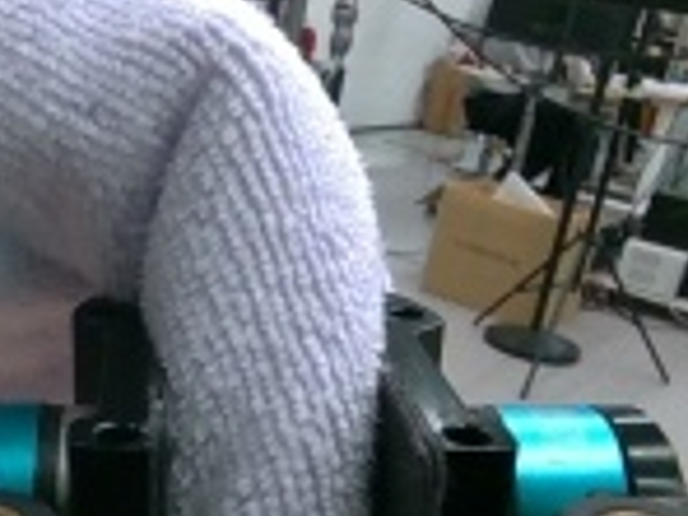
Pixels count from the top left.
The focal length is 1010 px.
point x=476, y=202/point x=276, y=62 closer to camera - point x=276, y=62
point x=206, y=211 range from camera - 3.4 inches
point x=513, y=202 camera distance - 127.9 inches
